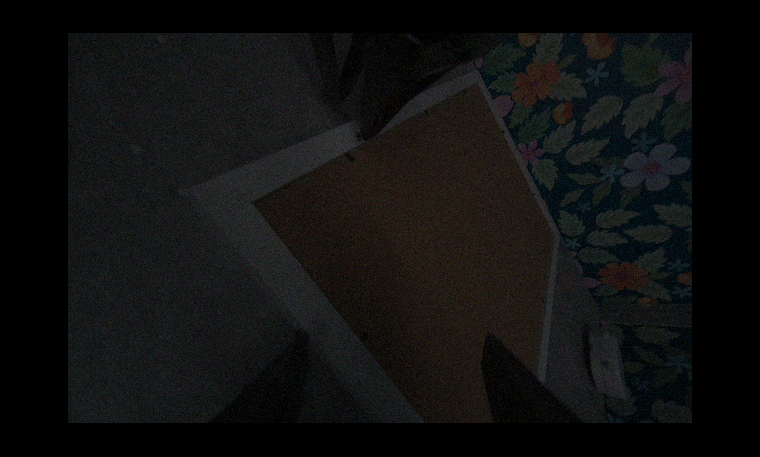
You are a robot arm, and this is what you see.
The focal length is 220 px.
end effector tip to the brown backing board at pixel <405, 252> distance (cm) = 9.3
